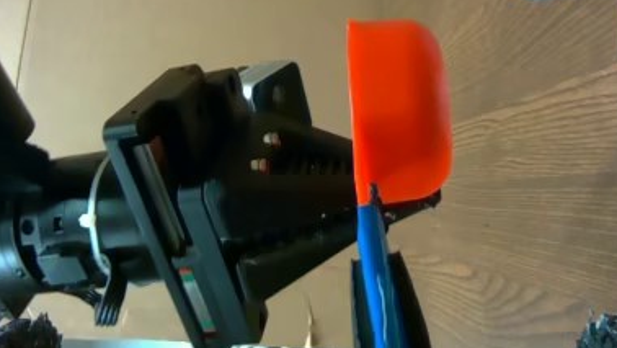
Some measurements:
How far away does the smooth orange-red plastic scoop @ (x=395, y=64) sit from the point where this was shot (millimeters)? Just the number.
158

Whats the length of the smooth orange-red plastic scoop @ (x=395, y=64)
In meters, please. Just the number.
0.055

